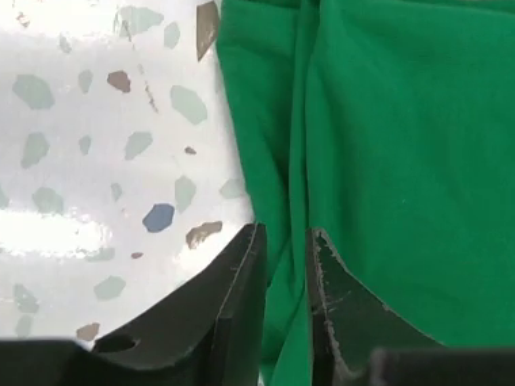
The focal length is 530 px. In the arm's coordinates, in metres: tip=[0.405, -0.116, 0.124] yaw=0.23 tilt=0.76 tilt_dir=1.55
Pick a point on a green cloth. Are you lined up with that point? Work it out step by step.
Green cloth: pixel (489, 152)
Spot straight below the gripper: (244, 178)
Offset right in the image ≈ 0.113 m
Offset up in the image ≈ 0.013 m
Image right, in the arm's axes = (cos(yaw), sin(yaw)) = (cos(0.23), sin(0.23)) = (0.974, 0.228)
Image up, in the arm's axes = (-sin(yaw), cos(yaw)) = (-0.228, 0.974)
Move = offset right · image right + offset up · image up = 0.113 · (0.974, 0.228) + 0.013 · (-0.228, 0.974) = (0.107, 0.038) m
Goal = tip + move = (0.405, -0.116) + (0.107, 0.038) = (0.512, -0.078) m
Distance to move = √(0.107² + 0.038²) = 0.114 m
Lined up (within 0.02 m)? 0.114 ≥ 0.02, so no
